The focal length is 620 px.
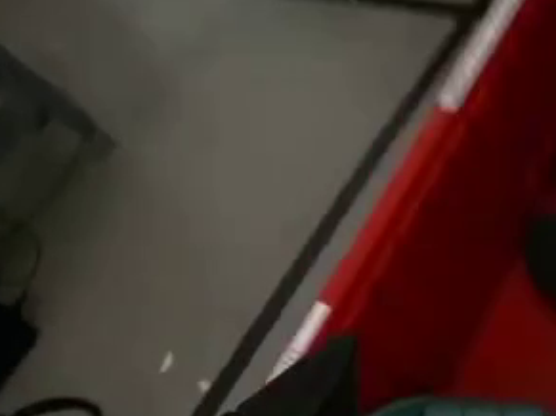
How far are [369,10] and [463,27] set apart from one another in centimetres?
41.6

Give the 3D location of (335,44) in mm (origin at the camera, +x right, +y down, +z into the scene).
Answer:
(213, -586, 2282)

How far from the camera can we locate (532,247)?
494 millimetres

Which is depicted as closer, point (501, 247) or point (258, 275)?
point (501, 247)

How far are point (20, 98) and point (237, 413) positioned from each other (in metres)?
2.791

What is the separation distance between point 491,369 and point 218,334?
1413mm

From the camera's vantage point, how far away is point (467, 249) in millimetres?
441

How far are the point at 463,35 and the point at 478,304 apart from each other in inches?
65.92

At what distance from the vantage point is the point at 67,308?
225.1cm

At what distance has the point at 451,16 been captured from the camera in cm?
205.1

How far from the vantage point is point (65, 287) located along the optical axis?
231.5 cm

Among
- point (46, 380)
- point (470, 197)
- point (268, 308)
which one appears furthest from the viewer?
point (46, 380)

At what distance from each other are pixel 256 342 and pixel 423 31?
1.165 metres

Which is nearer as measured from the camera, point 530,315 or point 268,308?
point 530,315

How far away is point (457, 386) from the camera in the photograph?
493 mm

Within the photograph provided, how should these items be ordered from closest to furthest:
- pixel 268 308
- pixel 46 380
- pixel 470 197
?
1. pixel 470 197
2. pixel 268 308
3. pixel 46 380

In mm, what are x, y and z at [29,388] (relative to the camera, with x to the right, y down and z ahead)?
(-777, 582, 2126)

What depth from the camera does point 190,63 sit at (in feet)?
8.746

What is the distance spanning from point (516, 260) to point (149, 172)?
2015 mm

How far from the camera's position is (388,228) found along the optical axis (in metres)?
0.370

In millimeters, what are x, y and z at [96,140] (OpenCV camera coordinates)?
(-706, -265, 2706)

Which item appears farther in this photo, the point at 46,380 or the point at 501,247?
the point at 46,380

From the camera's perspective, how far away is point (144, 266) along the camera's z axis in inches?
85.07
